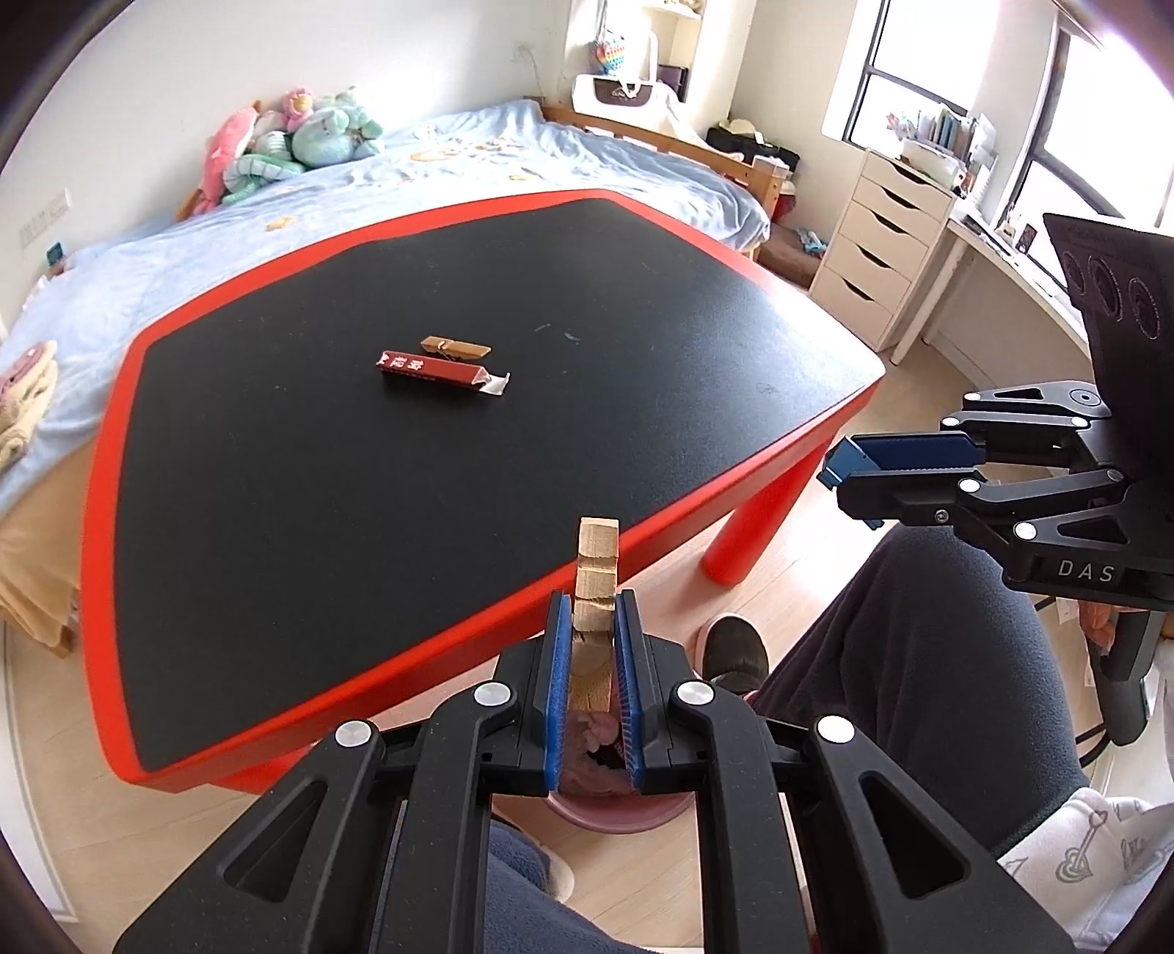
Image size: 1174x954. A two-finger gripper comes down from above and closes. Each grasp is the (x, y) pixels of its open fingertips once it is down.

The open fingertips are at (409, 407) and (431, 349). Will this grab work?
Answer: Yes

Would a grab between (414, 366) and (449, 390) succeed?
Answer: No

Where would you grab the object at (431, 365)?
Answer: [[374, 372], [494, 385]]

